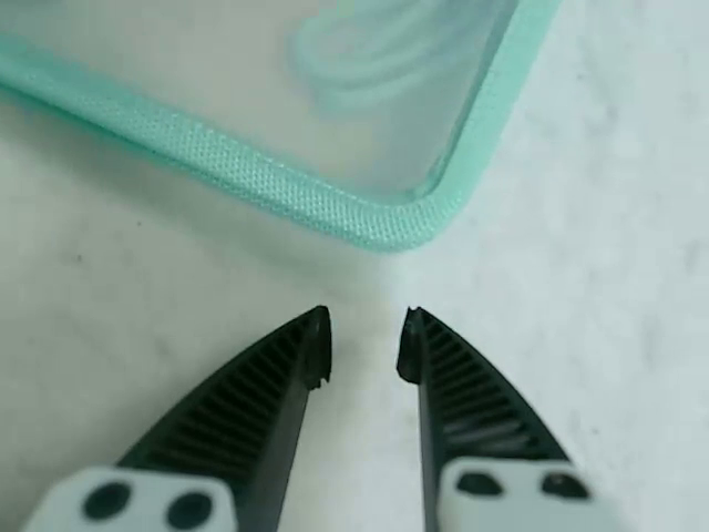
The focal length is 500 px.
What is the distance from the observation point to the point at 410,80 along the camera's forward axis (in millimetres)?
181

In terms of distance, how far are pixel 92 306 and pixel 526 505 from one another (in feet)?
0.46

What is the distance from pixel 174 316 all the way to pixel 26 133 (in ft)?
0.25

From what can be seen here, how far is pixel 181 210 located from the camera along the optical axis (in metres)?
0.17

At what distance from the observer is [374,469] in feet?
0.54

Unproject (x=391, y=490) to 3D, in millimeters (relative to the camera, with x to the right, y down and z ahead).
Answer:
(14, 76, 165)

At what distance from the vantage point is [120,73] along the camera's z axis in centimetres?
16.8

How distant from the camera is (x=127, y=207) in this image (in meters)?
0.16

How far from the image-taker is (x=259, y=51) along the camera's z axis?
6.90 inches

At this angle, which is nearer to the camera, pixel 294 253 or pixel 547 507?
pixel 547 507

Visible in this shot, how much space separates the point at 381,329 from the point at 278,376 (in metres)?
0.06

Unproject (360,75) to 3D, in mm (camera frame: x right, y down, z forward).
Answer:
(4, -64, 178)

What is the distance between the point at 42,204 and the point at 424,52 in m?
0.14

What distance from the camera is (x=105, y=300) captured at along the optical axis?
16.1 centimetres

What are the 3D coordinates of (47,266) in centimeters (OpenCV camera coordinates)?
(-9.6, 0.3, 16.1)

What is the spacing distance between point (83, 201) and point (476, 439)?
14.0cm

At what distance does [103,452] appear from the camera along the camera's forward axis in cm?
15.7

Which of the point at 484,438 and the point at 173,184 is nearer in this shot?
the point at 484,438

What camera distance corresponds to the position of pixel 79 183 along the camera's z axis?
163 millimetres

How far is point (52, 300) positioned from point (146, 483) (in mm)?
102

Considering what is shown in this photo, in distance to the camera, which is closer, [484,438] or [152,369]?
[484,438]
